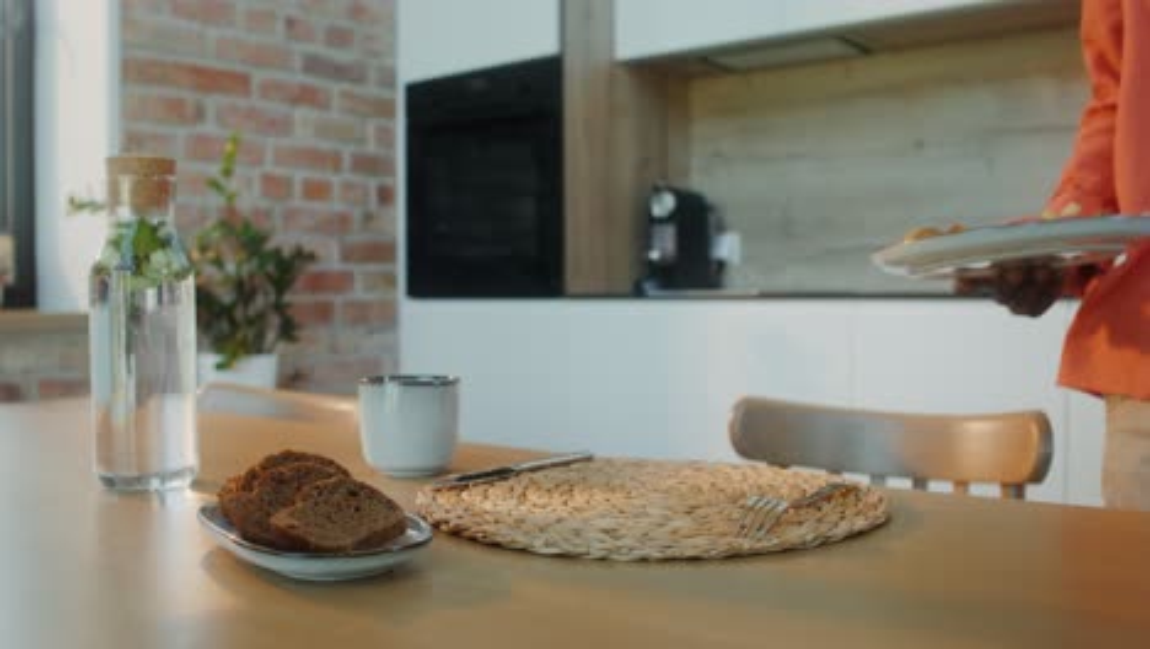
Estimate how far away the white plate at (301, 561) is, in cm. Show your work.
Endpoints: (200, 521), (433, 535)
True size: about 12.4 cm
Size in the image = sqrt((433 - 200)^2 + (535 - 521)^2) = 233 px
Focal length: about 1150 px
Distance from the camera = focal length * true size / size in the image = 1150 * 12.4 / 233 = 61.2 cm
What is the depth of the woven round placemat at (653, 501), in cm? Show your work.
Endpoints: (414, 499), (886, 519)
True size: about 30.7 cm
Size in the image = sqrt((886 - 414)^2 + (519 - 499)^2) = 472 px
Distance from the camera = focal length * true size / size in the image = 1150 * 30.7 / 472 = 74.8 cm
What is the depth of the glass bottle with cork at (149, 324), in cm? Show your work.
Endpoints: (141, 156), (149, 490)
True size: about 25.7 cm
Size in the image = sqrt((149 - 141)^2 + (490 - 156)^2) = 334 px
Distance from the camera = focal length * true size / size in the image = 1150 * 25.7 / 334 = 88.5 cm
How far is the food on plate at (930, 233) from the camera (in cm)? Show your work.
Endpoints: (903, 237), (965, 226)
True size: about 6.5 cm
Size in the image = sqrt((965 - 903)^2 + (237 - 226)^2) = 63 px
Distance from the camera = focal length * true size / size in the image = 1150 * 6.5 / 63 = 118.7 cm
